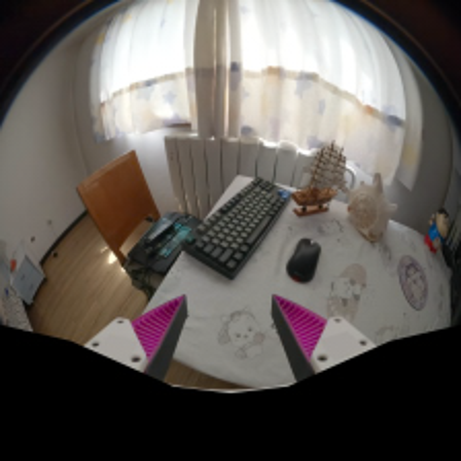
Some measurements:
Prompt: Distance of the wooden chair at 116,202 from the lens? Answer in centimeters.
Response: About 65.0cm

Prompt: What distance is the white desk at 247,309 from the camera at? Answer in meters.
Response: About 0.311m

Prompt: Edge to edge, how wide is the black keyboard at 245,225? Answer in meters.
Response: About 0.134m

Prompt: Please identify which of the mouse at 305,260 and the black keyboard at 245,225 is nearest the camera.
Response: The mouse

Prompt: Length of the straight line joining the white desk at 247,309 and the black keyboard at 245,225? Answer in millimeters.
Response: About 195mm

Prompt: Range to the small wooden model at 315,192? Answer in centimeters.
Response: About 46.2cm

